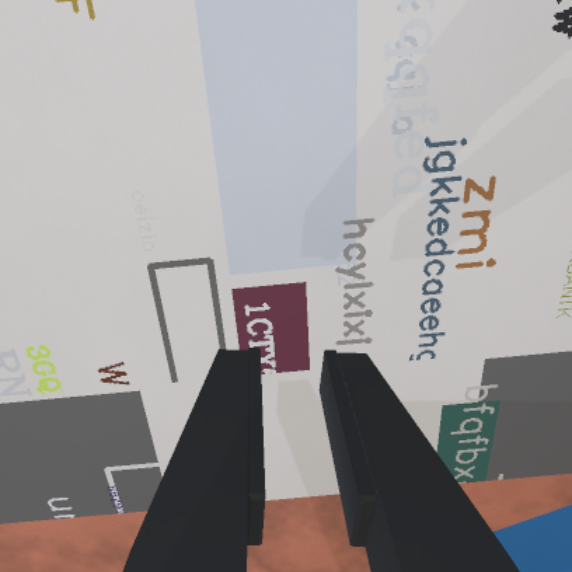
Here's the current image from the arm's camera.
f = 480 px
- I'd like the distance from the camera to the point at x=309, y=311. Use a full sentence.
- The point at x=309, y=311 is at a depth of 120 mm.
- From where this photo was taken, how far away is the point at x=565, y=306? Use a full sentence.
- The z-distance from the camera to the point at x=565, y=306 is 126 mm.
- If you measured from the camera, would the point at x=62, y=105 or the point at x=288, y=282 be closer? Use a full sentence.
- Between the point at x=62, y=105 and the point at x=288, y=282, the one that comes first in depth is the point at x=62, y=105.
- Guess how far the point at x=14, y=156 is from the lens. Use a full sentence.
- The camera is separated from the point at x=14, y=156 by 98 mm.
- What's the distance between the point at x=530, y=470 and the point at x=309, y=311? Use a full sentence.
- Taking depth into account, the point at x=530, y=470 and the point at x=309, y=311 are 92 mm apart.
